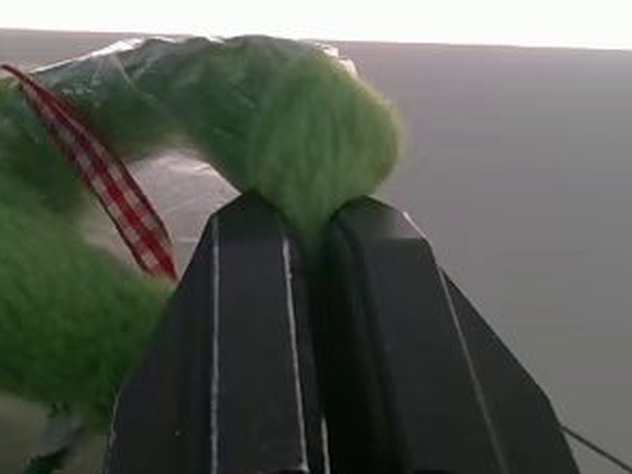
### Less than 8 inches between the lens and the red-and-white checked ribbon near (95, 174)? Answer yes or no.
Yes

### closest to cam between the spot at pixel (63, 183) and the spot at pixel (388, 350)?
spot at pixel (388, 350)

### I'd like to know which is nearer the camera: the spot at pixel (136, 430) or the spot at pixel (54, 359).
spot at pixel (136, 430)

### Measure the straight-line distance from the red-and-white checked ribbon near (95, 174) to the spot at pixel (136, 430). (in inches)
2

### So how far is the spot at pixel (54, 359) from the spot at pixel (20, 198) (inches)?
1

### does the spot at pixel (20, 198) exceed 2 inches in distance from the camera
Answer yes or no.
Yes

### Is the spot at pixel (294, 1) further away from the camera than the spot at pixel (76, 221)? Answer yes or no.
Yes

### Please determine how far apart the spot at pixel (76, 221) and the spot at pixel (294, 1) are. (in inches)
14

